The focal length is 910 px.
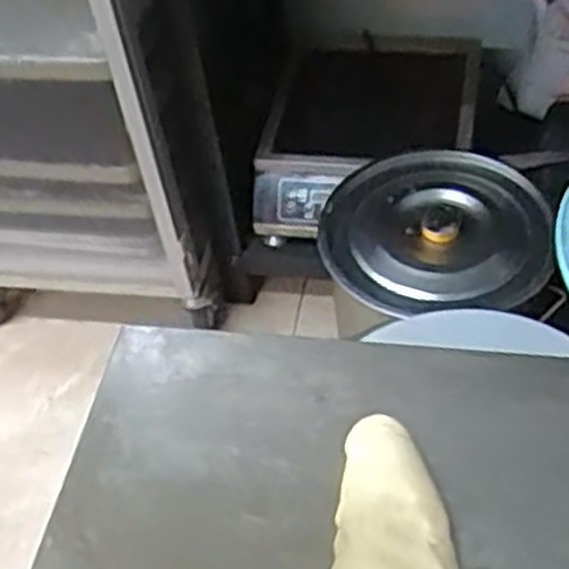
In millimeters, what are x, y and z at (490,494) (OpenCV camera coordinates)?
(105, 107, 453)

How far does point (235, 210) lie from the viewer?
5.187ft

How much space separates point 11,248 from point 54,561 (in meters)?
1.189

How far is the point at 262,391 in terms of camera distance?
52.9 centimetres

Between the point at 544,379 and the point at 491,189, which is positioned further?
the point at 491,189

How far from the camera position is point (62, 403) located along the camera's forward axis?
62.16 inches

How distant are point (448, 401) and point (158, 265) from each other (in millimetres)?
1067

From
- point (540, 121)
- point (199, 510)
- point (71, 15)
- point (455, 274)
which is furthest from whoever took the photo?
point (540, 121)

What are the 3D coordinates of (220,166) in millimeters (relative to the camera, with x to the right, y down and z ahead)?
(-104, -195, 1542)

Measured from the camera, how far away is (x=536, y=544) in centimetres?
43.8

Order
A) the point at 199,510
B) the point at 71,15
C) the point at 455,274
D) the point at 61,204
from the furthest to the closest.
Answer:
1. the point at 61,204
2. the point at 71,15
3. the point at 455,274
4. the point at 199,510

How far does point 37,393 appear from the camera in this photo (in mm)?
1591

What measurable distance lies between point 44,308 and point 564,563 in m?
1.437

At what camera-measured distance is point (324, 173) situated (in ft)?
4.917

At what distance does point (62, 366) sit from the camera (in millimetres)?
1650

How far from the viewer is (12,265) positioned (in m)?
1.601

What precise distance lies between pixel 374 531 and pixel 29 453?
117.2 centimetres

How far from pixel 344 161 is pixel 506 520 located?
43.21 inches

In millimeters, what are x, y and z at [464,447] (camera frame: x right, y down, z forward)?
(96, 87, 476)

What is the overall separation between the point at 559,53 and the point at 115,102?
31.95 inches

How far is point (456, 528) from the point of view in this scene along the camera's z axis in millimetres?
439

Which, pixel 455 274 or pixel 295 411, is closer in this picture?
pixel 295 411
